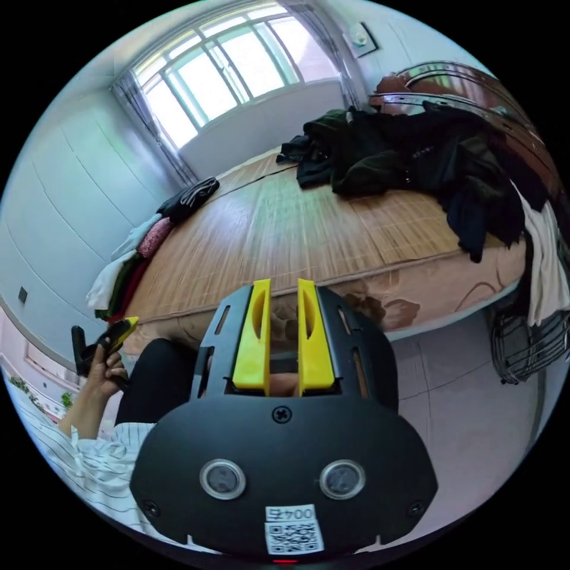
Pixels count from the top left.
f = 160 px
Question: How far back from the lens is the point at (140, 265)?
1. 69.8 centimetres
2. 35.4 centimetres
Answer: 1

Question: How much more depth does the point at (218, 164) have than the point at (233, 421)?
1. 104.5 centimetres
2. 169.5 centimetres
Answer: 2

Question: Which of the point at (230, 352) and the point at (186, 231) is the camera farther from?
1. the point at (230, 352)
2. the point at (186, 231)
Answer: 2

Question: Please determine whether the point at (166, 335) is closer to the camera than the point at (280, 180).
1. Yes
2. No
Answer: 1

